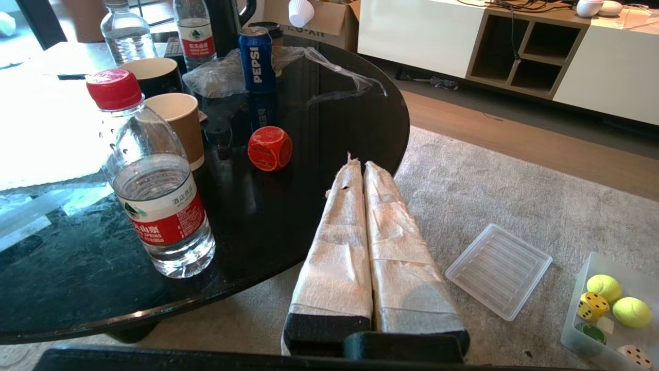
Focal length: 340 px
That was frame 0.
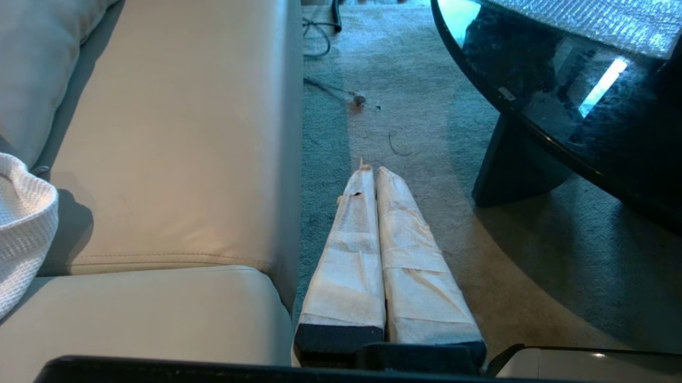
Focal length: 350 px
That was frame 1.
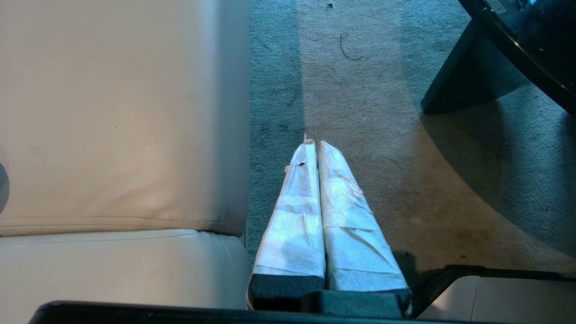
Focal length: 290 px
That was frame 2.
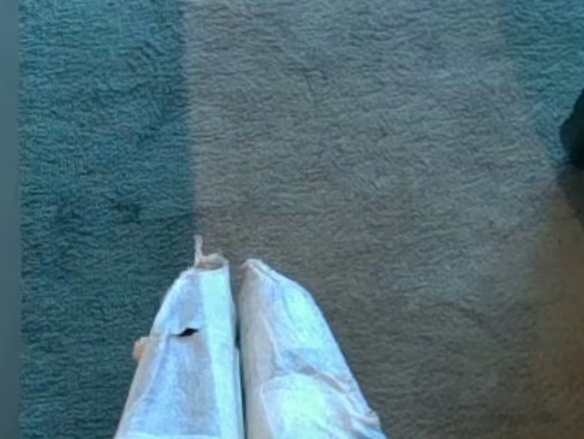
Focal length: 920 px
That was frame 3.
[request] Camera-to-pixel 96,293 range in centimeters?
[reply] In this image, the depth of pixel 96,293 is roughly 68.5 cm.
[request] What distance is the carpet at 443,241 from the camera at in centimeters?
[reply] From the viewpoint of this photo, the carpet at 443,241 is 73.8 cm away.
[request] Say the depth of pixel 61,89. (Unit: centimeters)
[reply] Pixel 61,89 is at a depth of 75.1 cm.
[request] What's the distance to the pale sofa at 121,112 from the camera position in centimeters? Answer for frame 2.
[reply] Seen from the camera, the pale sofa at 121,112 lies at a depth of 26.4 cm.
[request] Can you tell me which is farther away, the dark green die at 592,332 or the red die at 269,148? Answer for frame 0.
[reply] Measured from the camera, the farther of the dark green die at 592,332 and the red die at 269,148 is the dark green die.
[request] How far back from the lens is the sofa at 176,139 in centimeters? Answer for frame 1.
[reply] The camera depth at the sofa at 176,139 is 38.0 cm.
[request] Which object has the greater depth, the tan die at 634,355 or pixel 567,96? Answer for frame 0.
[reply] Seen from the camera, of the tan die at 634,355 and pixel 567,96 the further one is pixel 567,96.
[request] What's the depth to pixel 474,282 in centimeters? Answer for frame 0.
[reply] The depth of pixel 474,282 is 86.1 cm.
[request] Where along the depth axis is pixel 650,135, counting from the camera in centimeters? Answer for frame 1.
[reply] Pixel 650,135 lies at roughly 38.7 cm from the camera.
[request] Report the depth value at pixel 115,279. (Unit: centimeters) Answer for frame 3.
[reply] Pixel 115,279 lies at roughly 69.2 cm from the camera.
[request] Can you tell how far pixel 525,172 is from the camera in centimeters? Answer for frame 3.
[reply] Seen from the camera, pixel 525,172 lies at a depth of 76.9 cm.
